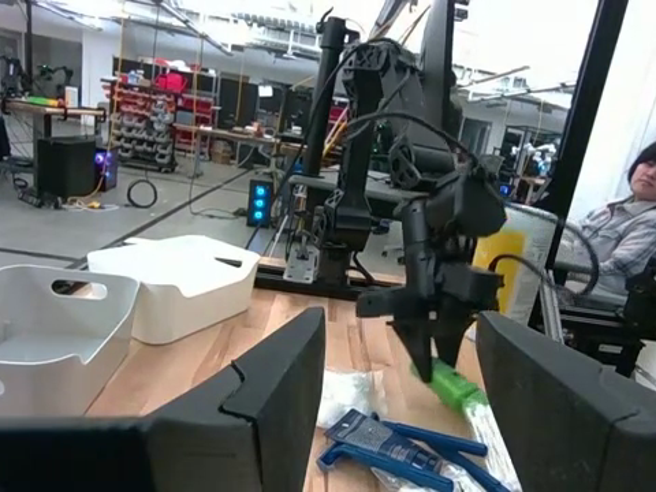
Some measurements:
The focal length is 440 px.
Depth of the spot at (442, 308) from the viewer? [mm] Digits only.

457

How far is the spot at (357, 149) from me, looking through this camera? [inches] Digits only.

26.1

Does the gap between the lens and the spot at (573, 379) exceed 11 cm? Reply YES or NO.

NO

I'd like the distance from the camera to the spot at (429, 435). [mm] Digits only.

417

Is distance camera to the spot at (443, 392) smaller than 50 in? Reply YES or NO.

YES

